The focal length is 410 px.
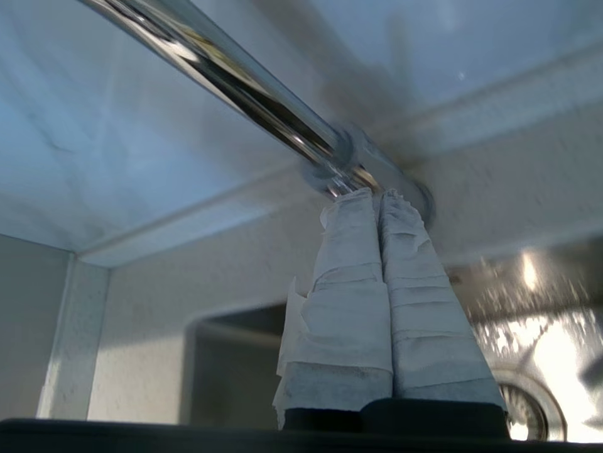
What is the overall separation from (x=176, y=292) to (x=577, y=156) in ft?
1.348

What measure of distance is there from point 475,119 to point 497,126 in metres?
0.019

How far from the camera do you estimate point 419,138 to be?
0.312 metres

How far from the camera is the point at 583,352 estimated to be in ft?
1.282

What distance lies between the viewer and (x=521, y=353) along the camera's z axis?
16.77 inches

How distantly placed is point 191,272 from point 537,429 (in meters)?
0.405

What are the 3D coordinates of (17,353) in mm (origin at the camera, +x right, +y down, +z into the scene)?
(-315, 142, 476)

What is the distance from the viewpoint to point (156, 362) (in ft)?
1.491

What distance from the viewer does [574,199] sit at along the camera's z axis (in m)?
0.256

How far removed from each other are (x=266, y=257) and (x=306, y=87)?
182 millimetres

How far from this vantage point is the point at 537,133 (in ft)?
0.928

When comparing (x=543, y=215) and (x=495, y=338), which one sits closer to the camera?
(x=543, y=215)

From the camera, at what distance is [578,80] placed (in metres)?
0.257

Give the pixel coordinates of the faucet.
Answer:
(282, 120)

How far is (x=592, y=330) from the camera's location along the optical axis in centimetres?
39.0

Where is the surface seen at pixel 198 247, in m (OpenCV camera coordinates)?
(-0.117, 0.024, 0.473)

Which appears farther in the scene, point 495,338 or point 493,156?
point 495,338

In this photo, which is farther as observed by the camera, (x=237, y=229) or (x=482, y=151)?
(x=237, y=229)
